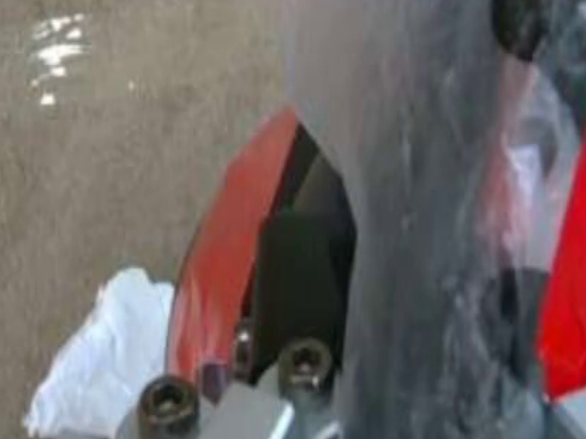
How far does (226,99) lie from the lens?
47.8 centimetres

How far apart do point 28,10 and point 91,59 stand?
0.144ft

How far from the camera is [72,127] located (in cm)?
43.6

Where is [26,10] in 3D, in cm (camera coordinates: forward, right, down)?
(43.2, -16.9, -9.9)

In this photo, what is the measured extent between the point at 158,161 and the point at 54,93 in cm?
7.2

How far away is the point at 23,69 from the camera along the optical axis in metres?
0.43

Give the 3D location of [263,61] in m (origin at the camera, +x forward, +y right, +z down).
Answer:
(0.492, -0.021, -0.085)

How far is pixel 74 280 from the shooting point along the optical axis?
425 millimetres

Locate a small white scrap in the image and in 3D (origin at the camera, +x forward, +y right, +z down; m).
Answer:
(99,356), at (0.397, -0.111, 0.059)

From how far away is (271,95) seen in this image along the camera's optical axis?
1.610 ft

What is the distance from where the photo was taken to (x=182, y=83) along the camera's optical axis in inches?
18.38

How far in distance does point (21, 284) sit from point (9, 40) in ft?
0.38

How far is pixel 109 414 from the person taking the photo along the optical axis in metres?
0.40

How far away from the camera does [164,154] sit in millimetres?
456
